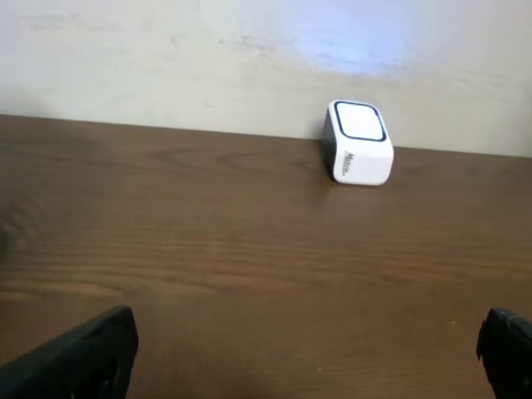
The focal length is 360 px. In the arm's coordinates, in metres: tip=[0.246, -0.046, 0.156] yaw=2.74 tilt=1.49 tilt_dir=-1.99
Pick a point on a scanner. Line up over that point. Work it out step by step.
Scanner: pixel (359, 142)
Going straight down, the gripper lands: below the image
Error right in the image ~ 0.094 m
Error up in the image ~ 0.406 m
Image right, in the arm's axes = (cos(yaw), sin(yaw)) = (cos(2.74), sin(2.74)) = (-0.920, 0.391)
Image up, in the arm's axes = (-sin(yaw), cos(yaw)) = (-0.391, -0.920)
Move = error right * image right + error up * image up = 0.094 * (-0.920, 0.391) + 0.406 * (-0.391, -0.920) = (-0.245, -0.337) m
Target = tip + move = (0.246, -0.046) + (-0.245, -0.337) = (0.001, -0.383) m
Length of the move = sqrt((-0.245)**2 + (-0.337)**2) = 0.417 m
Lined up before moving (within 0.02 m)? 0.417 >= 0.02, so no
